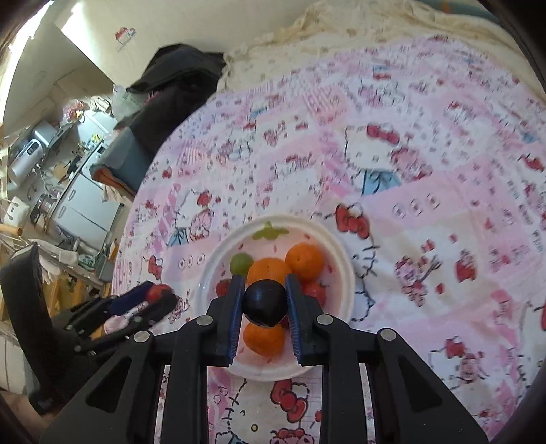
(1) What's the 3D distance the surface at x=427, y=235 to the surface at x=253, y=97? Measure in millimetres. Just the number.
Solution: 623
(2) What's the 3D distance the surface at x=275, y=388 to the surface at x=91, y=285? Measure in millimetres. Just the number.
Solution: 1577
(3) What's the 3D distance the surface at x=176, y=335 to the surface at x=354, y=138? Measure in millimetres. Just the number.
Solution: 317
